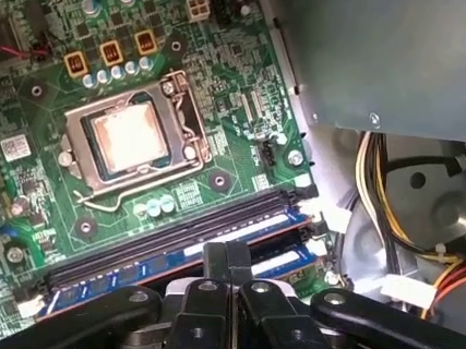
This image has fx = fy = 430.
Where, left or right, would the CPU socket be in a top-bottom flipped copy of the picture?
left
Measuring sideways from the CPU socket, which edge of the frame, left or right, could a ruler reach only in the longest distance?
right
